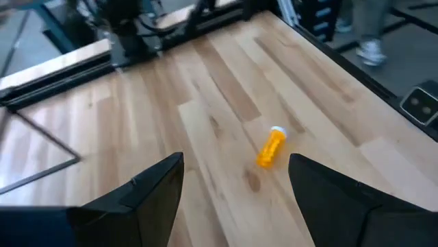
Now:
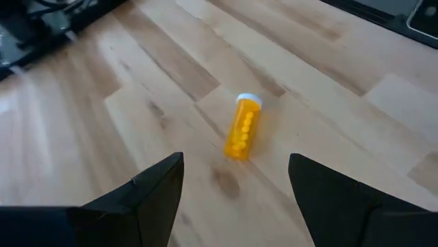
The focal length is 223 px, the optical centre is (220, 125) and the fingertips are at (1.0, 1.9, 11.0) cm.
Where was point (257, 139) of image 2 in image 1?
[279, 158]
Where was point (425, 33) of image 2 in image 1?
[411, 116]
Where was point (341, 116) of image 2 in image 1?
[339, 157]
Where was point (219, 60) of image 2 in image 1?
[264, 98]
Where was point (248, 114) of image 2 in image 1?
[276, 140]
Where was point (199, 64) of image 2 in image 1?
[249, 98]
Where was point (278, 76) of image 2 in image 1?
[303, 120]
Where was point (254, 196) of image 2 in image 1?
[269, 194]
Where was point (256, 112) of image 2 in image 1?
[281, 140]
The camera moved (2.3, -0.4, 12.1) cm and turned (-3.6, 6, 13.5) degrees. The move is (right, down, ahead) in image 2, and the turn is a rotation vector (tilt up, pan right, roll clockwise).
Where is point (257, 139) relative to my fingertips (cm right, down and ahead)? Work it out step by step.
In image 1: (279, 158)
Lens distortion: small
Corrected for the turn = (279, 158) rotated by (3.6, -6, -13.5) degrees = (259, 132)
Disparity in y = 132 - 139 = -7 px, too small to triangulate
Depth by eye ≈ 22.3 cm
Right of the camera = (x - centre x) · depth / focal length = (257 - 220) · 22.3 / 223 = 3.7 cm
Down from the camera = (y - centre y) · depth / focal length = (139 - 125) · 22.3 / 223 = 1.4 cm
From the fingertips = (right, down, depth) - fingertips = (3.7, 1.4, 22.3) - (1.0, 1.9, 11.0) = (2.7, -0.5, 11.3) cm
Would the fingertips close on that exact spot? no
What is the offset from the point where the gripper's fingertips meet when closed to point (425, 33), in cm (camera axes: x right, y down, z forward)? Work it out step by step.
In image 1: (411, 116)
Lens distortion: small
Corrected for the turn = (411, 116) rotated by (3.6, -6, -13.5) degrees = (367, 64)
Disparity in x = 367 - 425 = -58 px
Pixels from centre = 367 - 220 = 147 px
Depth = (focal length · move right - pixels from centre · move ahead) / disparity = (223 · 2.3 - 147 · 12.1) / (-58) = (512.9 - 1778.7) / (-58) = -1265.8 / (-58) = 21.8 cm
Right of the camera ≈ 20.3 cm
Down from the camera ≈ -9.1 cm
From the fingertips = (right, down, depth) - fingertips = (20.3, -9.1, 21.8) - (1.0, 1.9, 11.0) = (19.3, -11.0, 10.8) cm
Would the fingertips close on that exact spot? no
